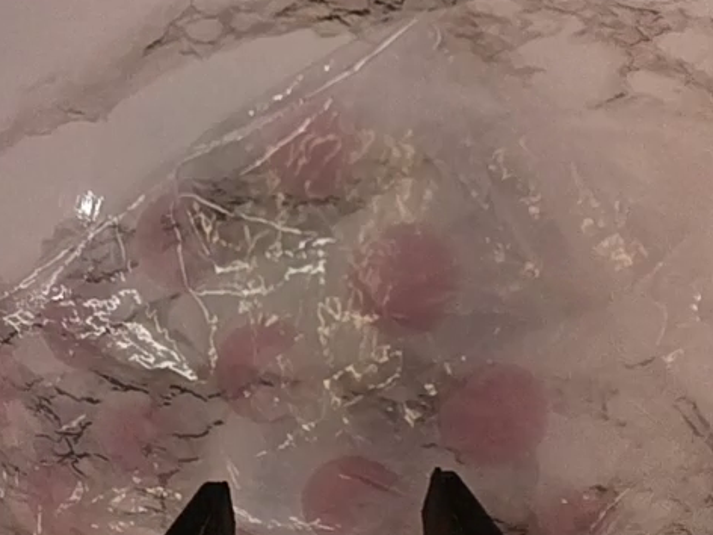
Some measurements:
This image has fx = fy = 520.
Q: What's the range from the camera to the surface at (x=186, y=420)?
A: 12.7 cm
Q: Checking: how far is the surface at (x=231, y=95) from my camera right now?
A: 13.2 cm
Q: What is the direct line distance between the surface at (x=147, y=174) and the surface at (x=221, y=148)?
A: 2.3 cm
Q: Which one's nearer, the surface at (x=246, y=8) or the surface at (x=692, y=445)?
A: The surface at (x=692, y=445)
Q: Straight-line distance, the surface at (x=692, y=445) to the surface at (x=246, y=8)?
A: 17.1 cm
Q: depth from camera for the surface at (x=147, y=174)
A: 13.4 cm
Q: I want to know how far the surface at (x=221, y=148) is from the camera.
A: 13.2 cm
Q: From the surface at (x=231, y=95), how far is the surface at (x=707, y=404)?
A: 15.2 cm
